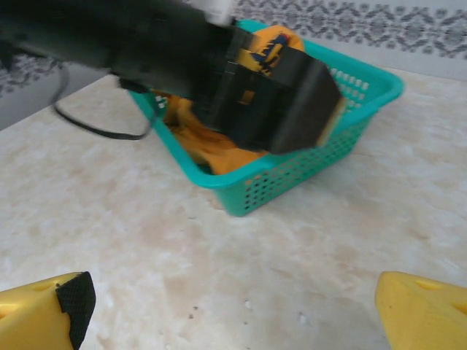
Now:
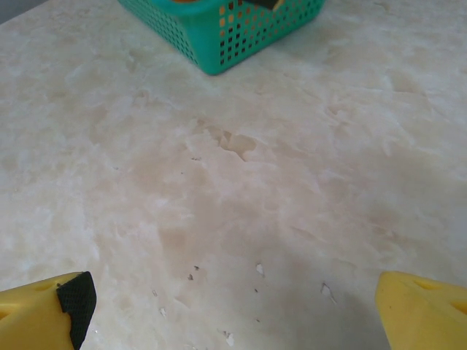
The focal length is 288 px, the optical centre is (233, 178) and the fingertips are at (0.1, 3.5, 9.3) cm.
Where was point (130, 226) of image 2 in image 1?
[139, 277]
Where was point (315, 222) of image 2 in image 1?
[291, 263]
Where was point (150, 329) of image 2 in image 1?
out of view
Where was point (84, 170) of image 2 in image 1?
[99, 233]
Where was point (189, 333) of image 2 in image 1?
out of view
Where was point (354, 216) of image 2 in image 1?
[322, 256]
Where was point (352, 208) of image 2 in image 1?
[321, 250]
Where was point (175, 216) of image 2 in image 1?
[176, 266]
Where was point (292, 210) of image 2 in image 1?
[272, 255]
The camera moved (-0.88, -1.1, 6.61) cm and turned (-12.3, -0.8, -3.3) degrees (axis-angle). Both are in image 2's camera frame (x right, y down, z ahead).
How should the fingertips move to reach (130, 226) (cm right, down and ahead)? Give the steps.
Match in image 1: (139, 277)
Lens distortion: small
Corrected for the turn = (139, 277) rotated by (12.3, 0.8, 3.3) degrees = (144, 206)
Parallax in y = 206 - 226 = -20 px
Pixels from centre = 206 - 178 = 28 px
Depth = (focal length * move down - pixels from centre * move ahead) / parallax = (288 * (-1.1) - 28 * 6.61) / (-20) = (-316.8 - 185.08) / (-20) = -501.88 / (-20) = 25.1 cm
Right of the camera = (x - centre x) * depth / focal length = (130 - 233) * 25.1 / 288 = -9.0 cm
Down from the camera = (y - centre y) * depth / focal length = (226 - 178) * 25.1 / 288 = 4.2 cm
From the fingertips = (right, down, depth) - fingertips = (-9.0, 4.2, 25.1) - (0.1, 3.5, 9.3) = (-9.1, 0.7, 15.8) cm
Is that point where the fingertips would close? no
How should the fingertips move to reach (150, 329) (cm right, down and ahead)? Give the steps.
Match in image 1: out of view, so can't triangulate
Depth by eye ≈ 21.1 cm
Right of the camera ≈ -6.1 cm
Down from the camera ≈ 11.3 cm
From the fingertips = (right, down, depth) - fingertips = (-6.1, 11.3, 21.1) - (0.1, 3.5, 9.3) = (-6.2, 7.8, 11.8) cm
Is that point where the fingertips would close? no
